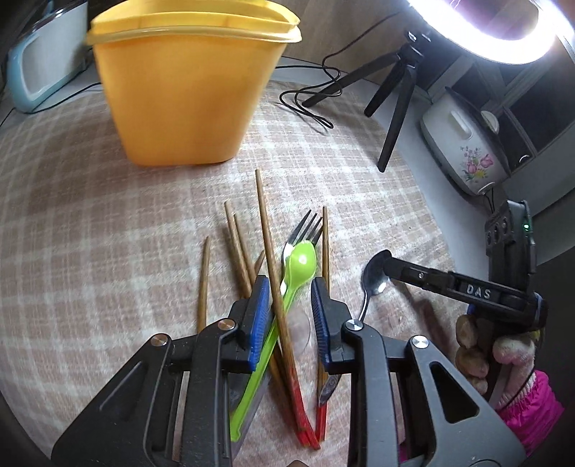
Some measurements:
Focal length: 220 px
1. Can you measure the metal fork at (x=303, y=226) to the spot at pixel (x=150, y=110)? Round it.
Around 0.16 meters
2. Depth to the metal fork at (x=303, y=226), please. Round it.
Around 0.21 meters
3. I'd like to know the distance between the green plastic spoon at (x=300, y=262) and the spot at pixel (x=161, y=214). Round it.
Around 0.12 meters
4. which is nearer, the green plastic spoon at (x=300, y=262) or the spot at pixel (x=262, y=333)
The spot at pixel (x=262, y=333)
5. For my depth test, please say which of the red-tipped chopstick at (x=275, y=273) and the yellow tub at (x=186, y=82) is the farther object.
The red-tipped chopstick
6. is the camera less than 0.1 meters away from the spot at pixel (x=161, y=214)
No
